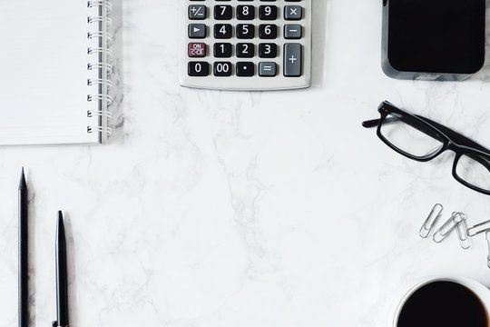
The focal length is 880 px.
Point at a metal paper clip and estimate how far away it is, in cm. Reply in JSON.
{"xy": [463, 232], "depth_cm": 69.5}
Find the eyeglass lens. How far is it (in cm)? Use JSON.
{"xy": [409, 136], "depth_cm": 69.7}
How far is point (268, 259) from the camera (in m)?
0.697
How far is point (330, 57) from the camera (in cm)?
69.9
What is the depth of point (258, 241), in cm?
69.8
